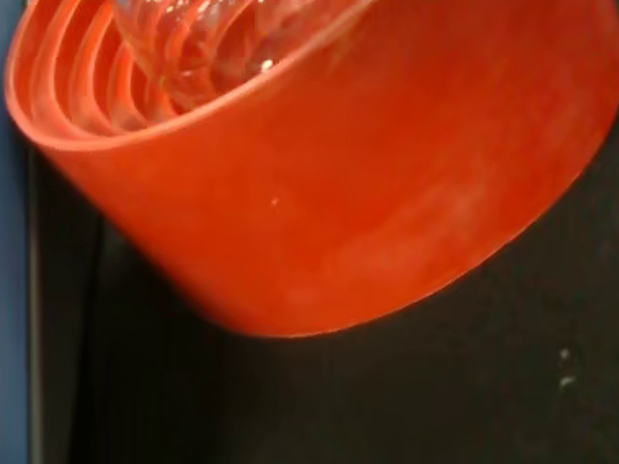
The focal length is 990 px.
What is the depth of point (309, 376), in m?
0.16
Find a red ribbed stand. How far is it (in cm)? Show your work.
Position in the image: (360, 164)
Endpoints: (36, 145), (600, 145)
Apparent size = 600 - 36 = 564 px
Real size ≈ 8.6 cm
Distance = focal length · real size / apparent size = 990 · 8.6 / 564 = 15.1 cm
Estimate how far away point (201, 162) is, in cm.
13.8
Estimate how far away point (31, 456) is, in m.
0.15
